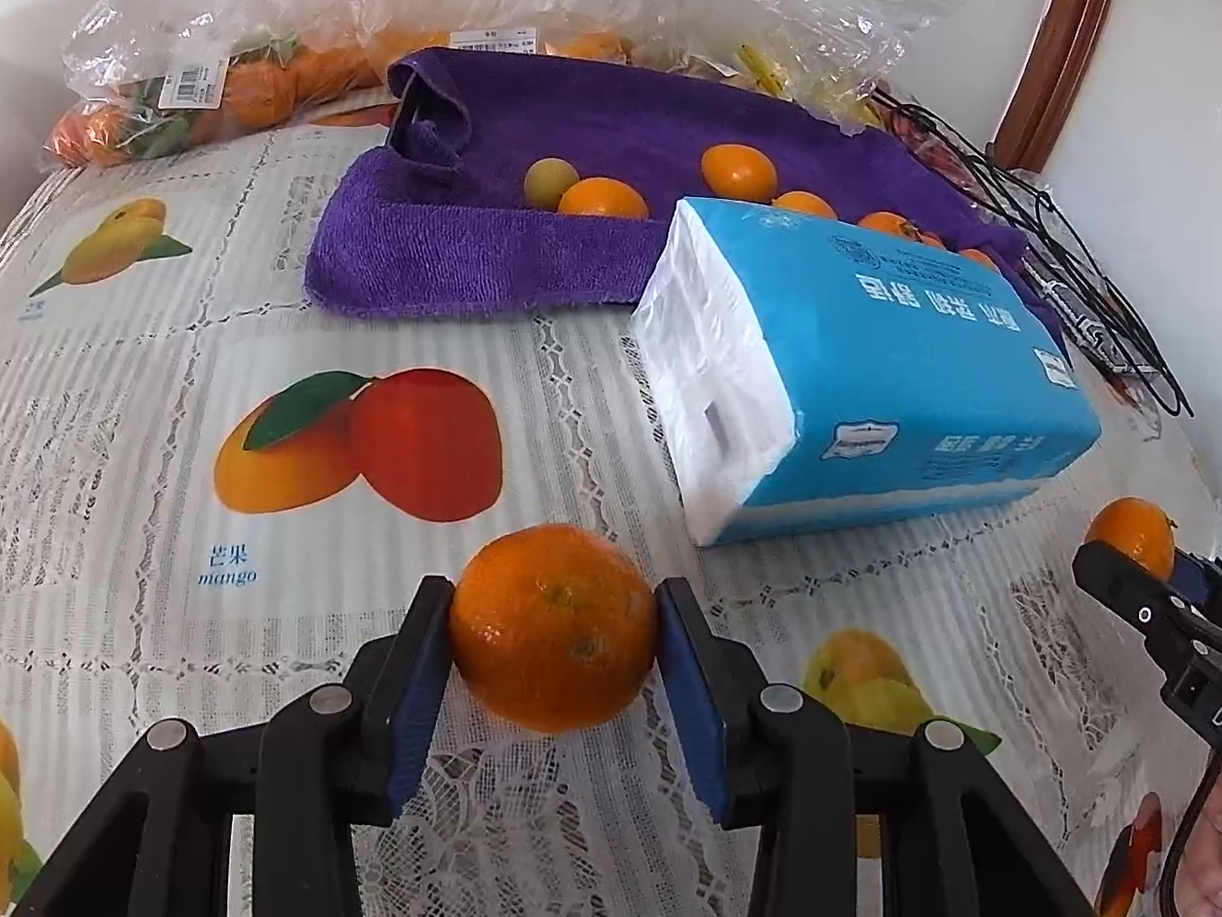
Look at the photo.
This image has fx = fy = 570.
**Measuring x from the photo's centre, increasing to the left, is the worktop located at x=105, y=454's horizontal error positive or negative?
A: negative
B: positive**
B

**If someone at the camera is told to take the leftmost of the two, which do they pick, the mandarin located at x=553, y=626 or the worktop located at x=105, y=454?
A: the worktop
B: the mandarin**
A

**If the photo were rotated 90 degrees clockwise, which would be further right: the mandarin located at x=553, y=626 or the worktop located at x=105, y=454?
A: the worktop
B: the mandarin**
A

